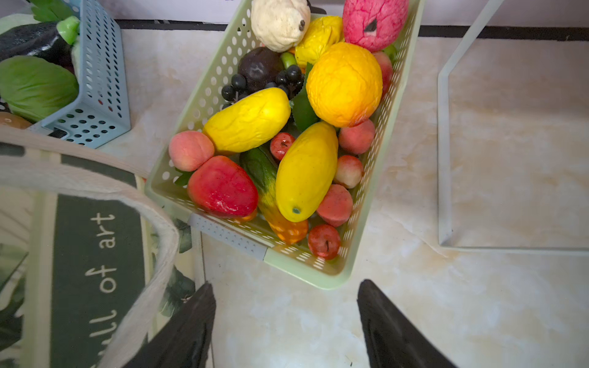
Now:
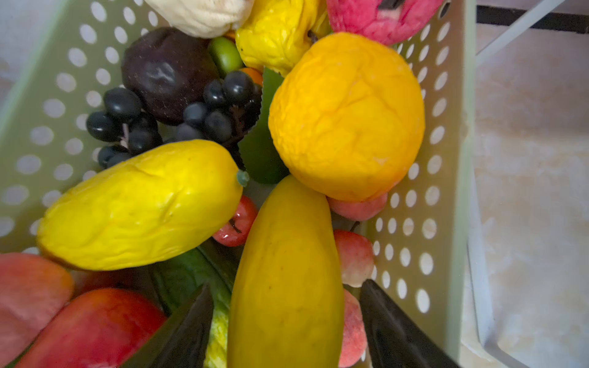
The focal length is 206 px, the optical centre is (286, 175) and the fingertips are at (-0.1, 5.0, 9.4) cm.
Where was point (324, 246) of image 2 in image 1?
[328, 145]
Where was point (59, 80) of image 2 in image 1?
[217, 69]
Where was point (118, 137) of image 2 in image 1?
[233, 98]
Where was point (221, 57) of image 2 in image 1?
[286, 62]
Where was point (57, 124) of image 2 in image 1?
[213, 88]
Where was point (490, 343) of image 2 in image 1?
[447, 243]
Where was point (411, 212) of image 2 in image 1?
[378, 142]
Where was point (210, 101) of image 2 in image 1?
[278, 81]
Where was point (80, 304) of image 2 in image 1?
[217, 156]
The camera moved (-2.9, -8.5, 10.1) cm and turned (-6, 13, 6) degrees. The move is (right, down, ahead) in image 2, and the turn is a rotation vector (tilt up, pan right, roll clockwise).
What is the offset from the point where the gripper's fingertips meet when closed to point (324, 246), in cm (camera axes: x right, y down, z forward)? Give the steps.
In image 1: (328, 145)
Lens distortion: small, but non-square pixels can throw off triangulation
Depth by eye ≈ 10.4 cm
Right of the camera ≈ 1.9 cm
Down from the camera ≈ 3.4 cm
From the fingertips = (right, down, depth) − fingertips = (1.9, 3.4, 10.4) − (-0.1, 5.0, 9.4) = (2.0, -1.6, 1.0) cm
Would the fingertips close on that exact spot? no
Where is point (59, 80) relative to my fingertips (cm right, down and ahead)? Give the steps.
In image 1: (217, 69)
Lens distortion: small
Without the rotation = (217, 69) rotated by (6, -13, -6) degrees = (138, 37)
Disparity in x = 138 − 59 = 79 px
Pixels from centre = 138 − 286 = -148 px
Depth = (focal length × move right − pixels from centre × move ahead) ÷ disparity = (206 × (-2.9) − (-148) × 10.1) ÷ 79 = (-597.4 − (-1494.8)) ÷ 79 = 897.4 ÷ 79 = 11.4 cm
Right of the camera ≈ -12.6 cm
Down from the camera ≈ -4.9 cm
From the fingertips = (right, down, depth) − fingertips = (-12.6, -4.9, 11.4) − (-0.1, 5.0, 9.4) = (-12.5, -9.9, 2.0) cm
Would the fingertips close on that exact spot? no
